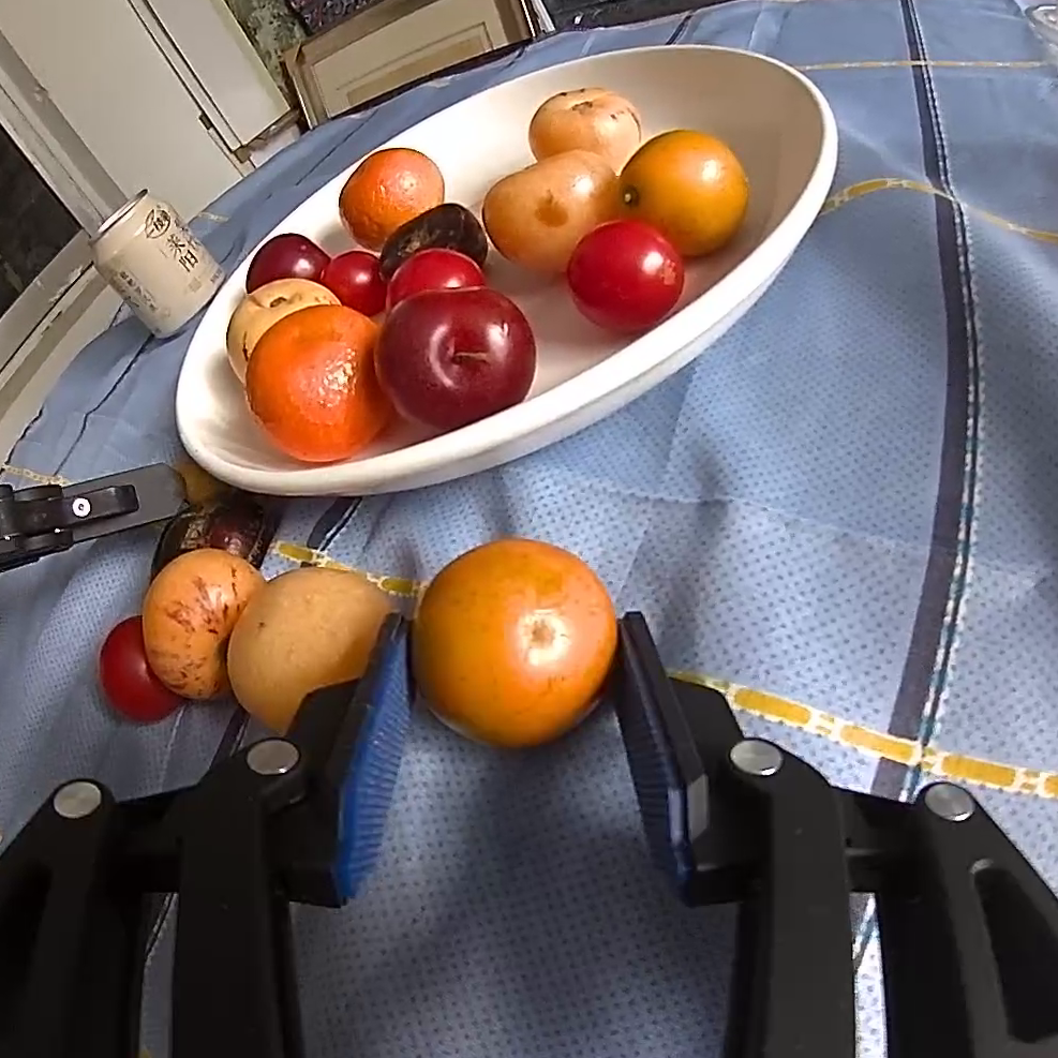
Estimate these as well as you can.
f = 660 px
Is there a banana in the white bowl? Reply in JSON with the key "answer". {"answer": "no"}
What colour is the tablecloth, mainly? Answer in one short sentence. The tablecloth is mainly blue.
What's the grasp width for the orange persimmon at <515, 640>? 0.037 m
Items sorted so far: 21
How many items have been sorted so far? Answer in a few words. 21 items
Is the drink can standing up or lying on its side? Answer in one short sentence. The drink can is standing up.
